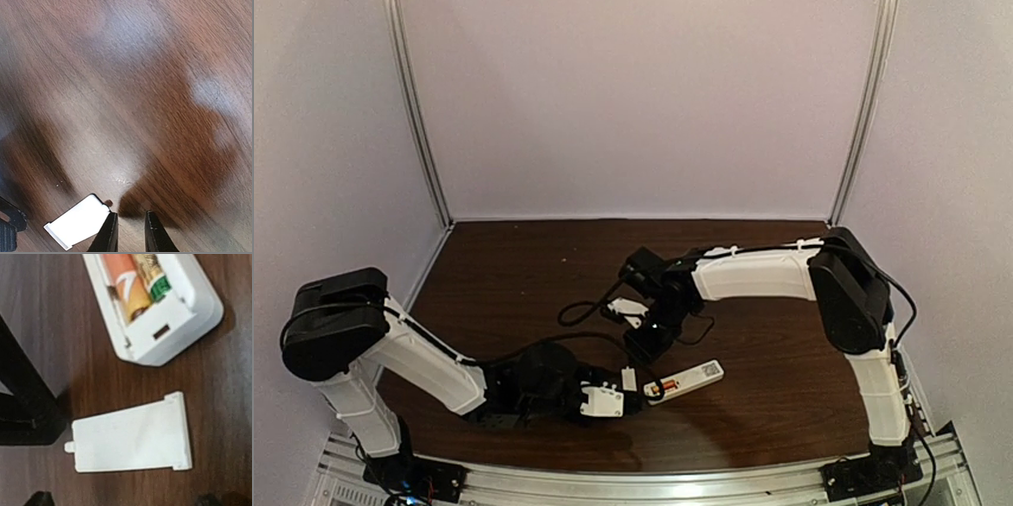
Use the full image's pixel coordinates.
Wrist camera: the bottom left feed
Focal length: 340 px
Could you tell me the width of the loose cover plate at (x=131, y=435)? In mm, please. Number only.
25
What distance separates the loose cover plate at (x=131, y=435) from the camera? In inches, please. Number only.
5.1
